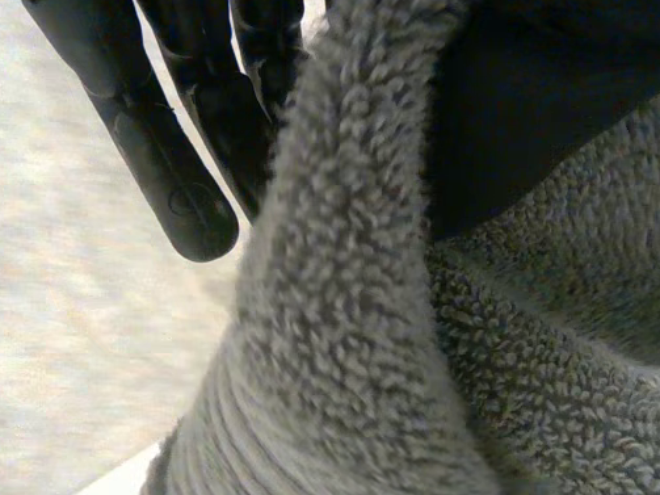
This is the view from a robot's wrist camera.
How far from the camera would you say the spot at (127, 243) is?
521 mm
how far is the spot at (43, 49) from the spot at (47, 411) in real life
342 mm
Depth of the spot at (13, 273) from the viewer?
474 mm
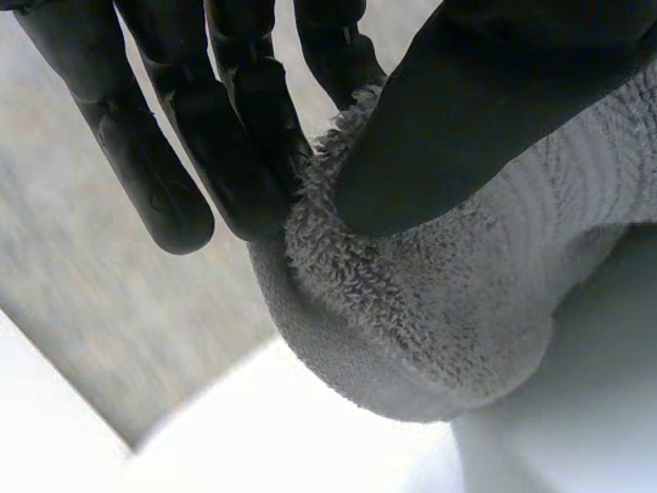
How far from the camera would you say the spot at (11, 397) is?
510 mm
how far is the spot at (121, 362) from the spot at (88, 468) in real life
136 mm
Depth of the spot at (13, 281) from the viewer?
590 mm
